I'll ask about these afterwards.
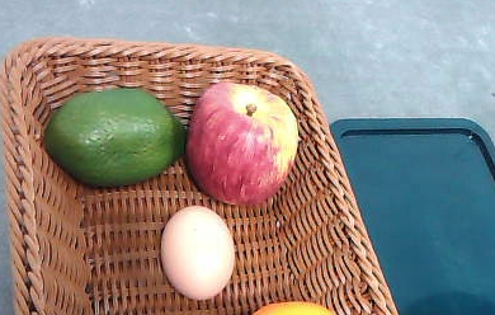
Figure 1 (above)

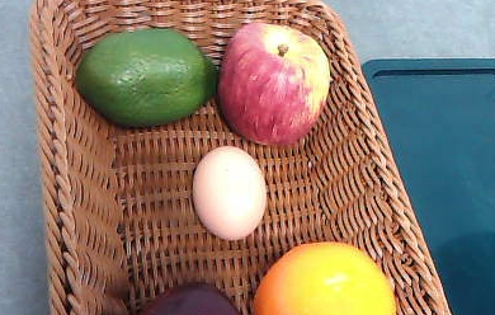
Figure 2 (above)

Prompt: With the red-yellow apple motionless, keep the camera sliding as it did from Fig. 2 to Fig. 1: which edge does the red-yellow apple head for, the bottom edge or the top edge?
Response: the bottom edge

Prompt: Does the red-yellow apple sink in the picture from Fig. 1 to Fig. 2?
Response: no

